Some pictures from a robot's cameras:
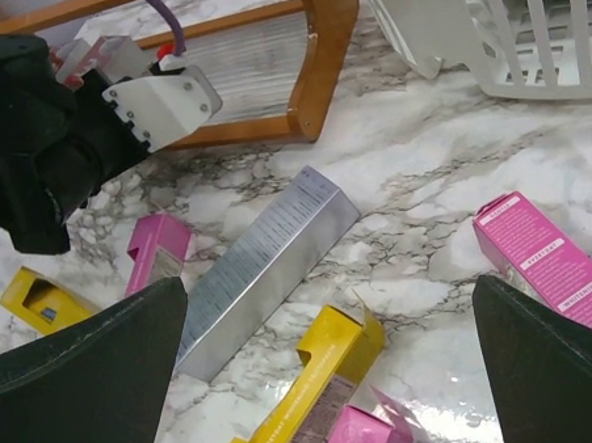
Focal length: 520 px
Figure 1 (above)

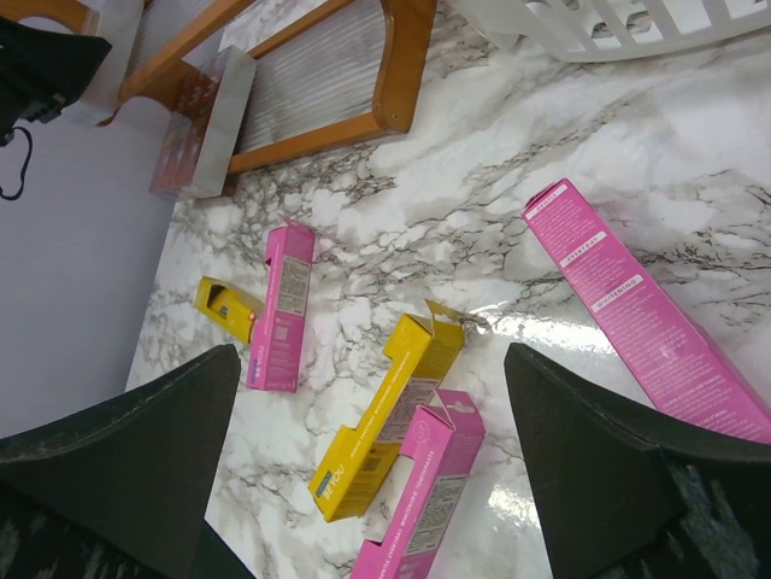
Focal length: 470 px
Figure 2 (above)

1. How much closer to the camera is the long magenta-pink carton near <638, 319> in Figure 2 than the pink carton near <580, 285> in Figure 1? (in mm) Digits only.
43
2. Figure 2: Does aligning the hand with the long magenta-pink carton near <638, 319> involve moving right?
Yep
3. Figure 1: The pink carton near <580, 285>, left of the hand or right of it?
right
